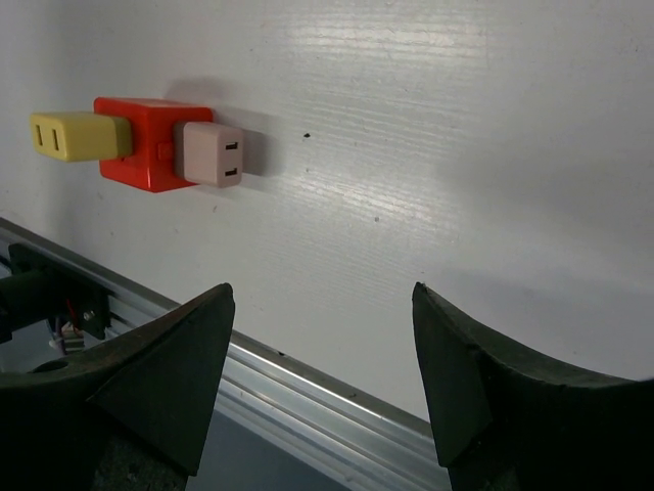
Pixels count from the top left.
In the picture, is moving to the orange-red socket cube @ [148, 169] from the centre a move away from or towards the left edge?
Answer:
towards
Which side of the orange-red socket cube @ [148, 169] do I put my fingers on to slide it farther from the gripper, left or right, in the camera view?
Answer:
right
To slide the pale pink block @ [207, 147] away from the centre of the photo, which side of it should you push on, right or left?
Answer:
right
